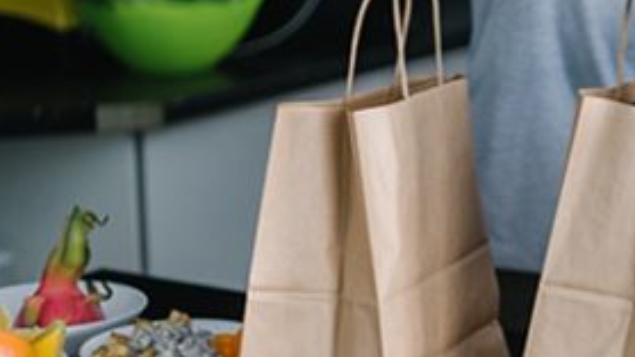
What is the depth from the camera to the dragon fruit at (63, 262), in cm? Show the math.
Edge pixels: (90, 209), (29, 328)
Physical size across the line of sight ≈ 11.8 cm
Apparent size = √((90 − 29)² + (328 − 209)²) = 134 px
Focal length ≈ 2080 px
Distance = focal length × physical size / apparent size = 2080 × 11.8 / 134 = 183.2 cm
